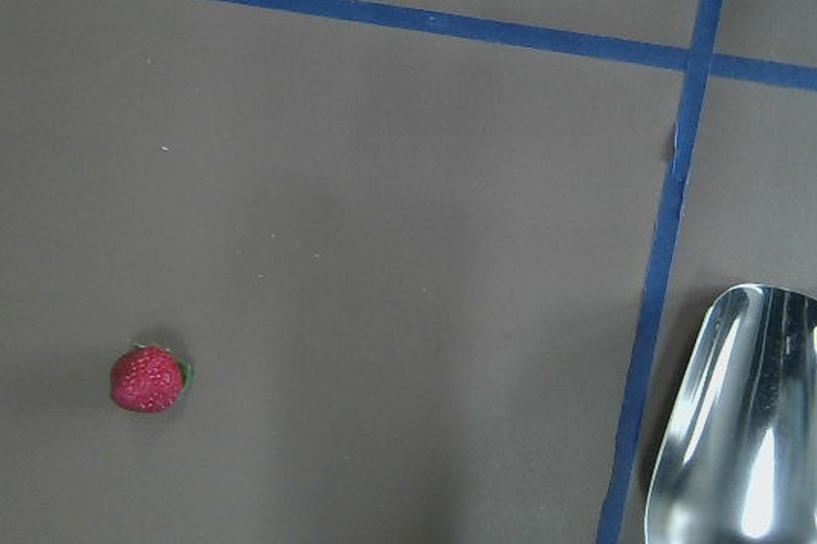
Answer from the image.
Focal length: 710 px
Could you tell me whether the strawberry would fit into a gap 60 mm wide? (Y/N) Y
